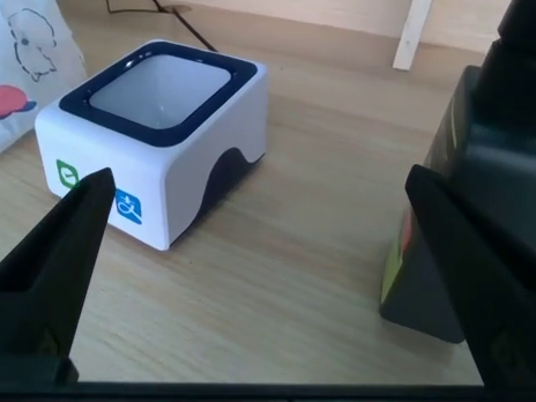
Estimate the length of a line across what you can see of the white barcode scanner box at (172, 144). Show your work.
Actual span ≈ 11.0 cm
Edges: (104, 70), (222, 198)
Apparent span = √((222 − 104)² + (198 − 70)²) = 174 px
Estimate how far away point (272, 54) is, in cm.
42.1
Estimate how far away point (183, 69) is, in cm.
24.7
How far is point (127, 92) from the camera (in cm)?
24.1
